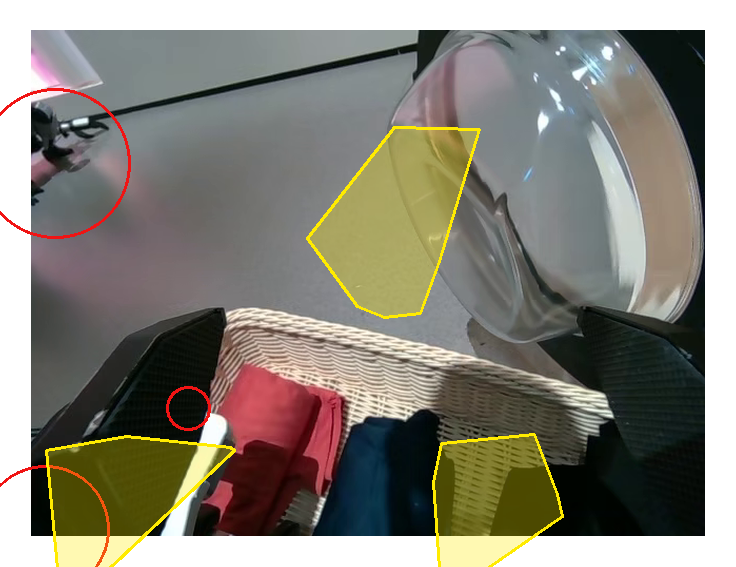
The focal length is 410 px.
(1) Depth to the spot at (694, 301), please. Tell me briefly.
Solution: It's roughly 0.230 meters from the lens.
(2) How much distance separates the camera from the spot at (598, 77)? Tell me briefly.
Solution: 0.219 meters, roughly.
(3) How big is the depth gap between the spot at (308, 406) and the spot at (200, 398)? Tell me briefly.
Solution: About 0.248 meters further away.
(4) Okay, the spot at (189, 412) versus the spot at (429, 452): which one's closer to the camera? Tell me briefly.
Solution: The spot at (189, 412) is closer to the camera.
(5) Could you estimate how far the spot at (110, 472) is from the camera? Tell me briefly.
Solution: About 0.063 meters.
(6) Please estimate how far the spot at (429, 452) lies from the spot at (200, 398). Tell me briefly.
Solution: It's about 0.246 meters.
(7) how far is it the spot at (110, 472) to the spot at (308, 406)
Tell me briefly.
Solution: Just about 0.286 meters.
